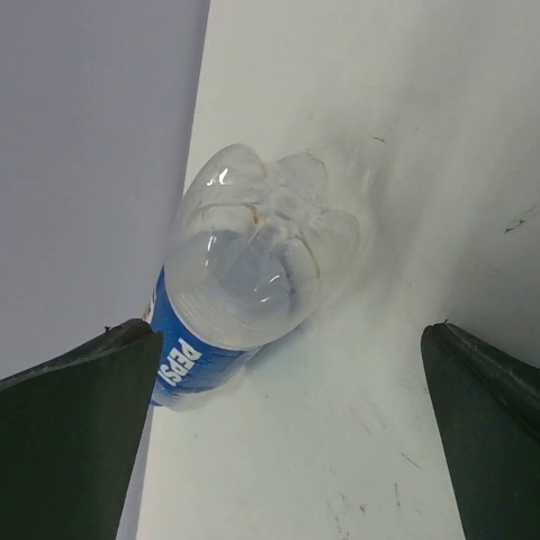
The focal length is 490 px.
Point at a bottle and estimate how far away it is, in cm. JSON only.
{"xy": [263, 242], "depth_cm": 16.6}
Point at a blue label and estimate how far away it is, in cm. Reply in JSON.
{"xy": [197, 365], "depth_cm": 21.8}
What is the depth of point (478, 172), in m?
0.14
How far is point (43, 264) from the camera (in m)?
0.34
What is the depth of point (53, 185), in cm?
31.1
